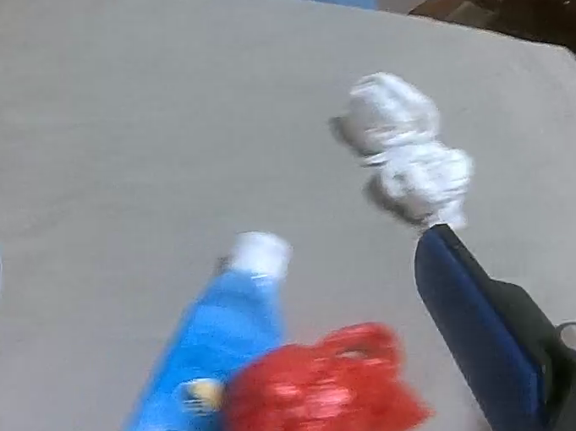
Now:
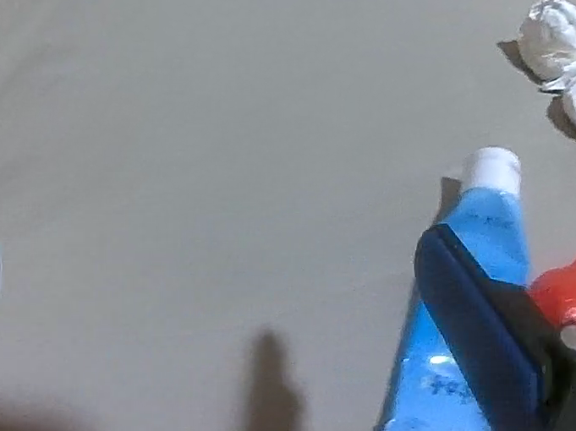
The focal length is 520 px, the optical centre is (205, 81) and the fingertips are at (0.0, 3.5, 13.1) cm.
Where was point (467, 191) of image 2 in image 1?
[224, 271]
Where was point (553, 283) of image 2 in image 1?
[272, 360]
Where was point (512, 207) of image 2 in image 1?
[264, 288]
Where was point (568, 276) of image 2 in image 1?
[296, 354]
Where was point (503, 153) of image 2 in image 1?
[265, 238]
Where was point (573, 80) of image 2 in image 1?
[393, 154]
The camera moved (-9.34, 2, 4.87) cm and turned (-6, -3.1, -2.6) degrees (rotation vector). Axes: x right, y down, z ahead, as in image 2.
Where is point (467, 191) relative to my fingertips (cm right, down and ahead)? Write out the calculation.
In image 1: (224, 271)
Lens distortion: too large to triangulate
Estimated depth: about 20.0 cm
Right of the camera: about 11.3 cm
Down from the camera: about 4.7 cm
From the fingertips = (right, down, depth) - fingertips = (11.3, 4.7, 20.0) - (0.0, 3.5, 13.1) = (11.3, 1.2, 6.9) cm
Between the fingers? no
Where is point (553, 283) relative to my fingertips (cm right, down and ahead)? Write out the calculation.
In image 1: (272, 360)
Lens distortion: too large to triangulate
Estimated depth: about 14.6 cm
Right of the camera: about 12.6 cm
Down from the camera: about 7.3 cm
From the fingertips = (right, down, depth) - fingertips = (12.6, 7.3, 14.6) - (0.0, 3.5, 13.1) = (12.6, 3.8, 1.5) cm
Between the fingers? no
